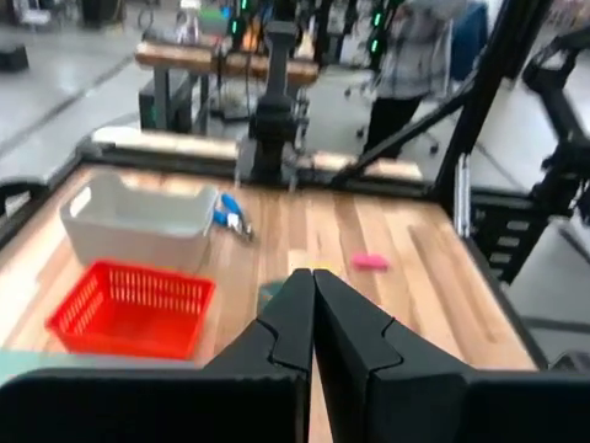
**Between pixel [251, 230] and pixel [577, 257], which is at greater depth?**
pixel [577, 257]

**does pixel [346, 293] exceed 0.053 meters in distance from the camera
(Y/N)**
Y

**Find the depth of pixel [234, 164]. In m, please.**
about 0.818 meters

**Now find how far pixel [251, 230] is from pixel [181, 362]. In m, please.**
about 0.299 meters

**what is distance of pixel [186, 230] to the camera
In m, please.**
about 0.629 meters

